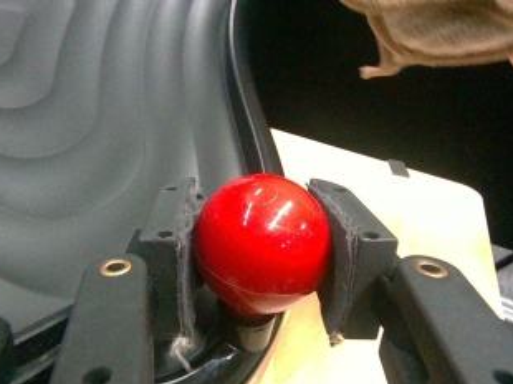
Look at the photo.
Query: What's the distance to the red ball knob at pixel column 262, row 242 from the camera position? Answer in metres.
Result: 0.080 m
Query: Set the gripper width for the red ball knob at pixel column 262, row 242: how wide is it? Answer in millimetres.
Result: 32 mm
